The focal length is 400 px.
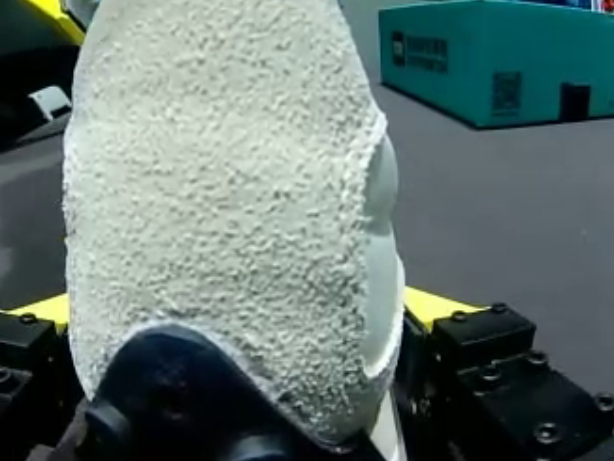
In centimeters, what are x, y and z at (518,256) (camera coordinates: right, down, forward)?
(11.3, 1.9, 19.2)

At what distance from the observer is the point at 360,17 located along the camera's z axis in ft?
7.570

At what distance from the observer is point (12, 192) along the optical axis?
29.3 cm

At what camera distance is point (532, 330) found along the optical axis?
0.078 metres

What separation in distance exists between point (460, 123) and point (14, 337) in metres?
0.463

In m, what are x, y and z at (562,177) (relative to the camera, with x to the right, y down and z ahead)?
(0.208, -0.030, 0.274)

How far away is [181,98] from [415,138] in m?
0.367

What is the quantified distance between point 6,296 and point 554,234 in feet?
0.998

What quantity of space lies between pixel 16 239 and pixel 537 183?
376mm

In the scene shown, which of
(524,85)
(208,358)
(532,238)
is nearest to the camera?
(208,358)

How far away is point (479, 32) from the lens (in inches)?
14.14

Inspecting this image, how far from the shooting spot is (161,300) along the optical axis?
5.5 centimetres

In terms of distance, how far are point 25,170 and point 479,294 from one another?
429 mm

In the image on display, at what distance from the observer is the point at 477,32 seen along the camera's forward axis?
0.363m

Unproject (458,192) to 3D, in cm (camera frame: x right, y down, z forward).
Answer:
(10.8, -2.2, 26.8)

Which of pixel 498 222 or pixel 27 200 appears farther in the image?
pixel 27 200

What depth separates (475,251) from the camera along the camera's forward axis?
202mm

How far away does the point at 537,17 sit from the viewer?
347mm

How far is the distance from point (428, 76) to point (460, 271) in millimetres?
399

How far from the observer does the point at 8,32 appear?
1920 millimetres

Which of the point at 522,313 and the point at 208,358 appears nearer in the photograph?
the point at 208,358

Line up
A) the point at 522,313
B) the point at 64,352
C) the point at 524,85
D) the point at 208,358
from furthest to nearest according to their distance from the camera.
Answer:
the point at 524,85
the point at 522,313
the point at 64,352
the point at 208,358

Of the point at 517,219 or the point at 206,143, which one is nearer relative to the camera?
the point at 206,143
